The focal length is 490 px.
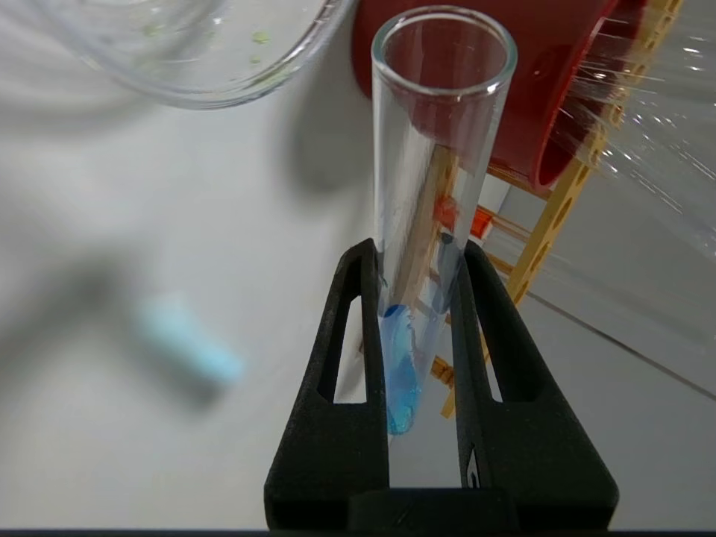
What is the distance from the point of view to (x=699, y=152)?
40.7cm

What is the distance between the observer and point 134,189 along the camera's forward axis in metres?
0.150

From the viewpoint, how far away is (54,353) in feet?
0.511

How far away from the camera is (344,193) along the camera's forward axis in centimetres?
24.9

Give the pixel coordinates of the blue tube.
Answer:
(424, 187)

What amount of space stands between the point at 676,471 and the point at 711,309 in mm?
169

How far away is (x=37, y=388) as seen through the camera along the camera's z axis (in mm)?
157

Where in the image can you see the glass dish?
(203, 66)

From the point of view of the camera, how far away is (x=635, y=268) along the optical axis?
452 mm

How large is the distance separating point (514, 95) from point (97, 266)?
0.143 metres

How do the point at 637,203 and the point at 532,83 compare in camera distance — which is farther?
the point at 637,203

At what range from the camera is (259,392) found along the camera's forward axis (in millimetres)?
283

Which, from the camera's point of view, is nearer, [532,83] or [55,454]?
[532,83]

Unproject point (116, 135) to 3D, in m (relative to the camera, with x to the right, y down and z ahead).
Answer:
(-0.067, -0.037, 0.137)

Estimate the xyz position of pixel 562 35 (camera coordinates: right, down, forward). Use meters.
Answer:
(0.062, -0.071, 0.145)

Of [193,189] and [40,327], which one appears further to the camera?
[193,189]

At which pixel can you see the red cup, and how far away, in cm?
(524,90), 15.4 cm

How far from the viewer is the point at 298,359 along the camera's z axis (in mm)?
305

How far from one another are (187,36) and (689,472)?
559mm

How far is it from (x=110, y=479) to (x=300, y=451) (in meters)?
0.169
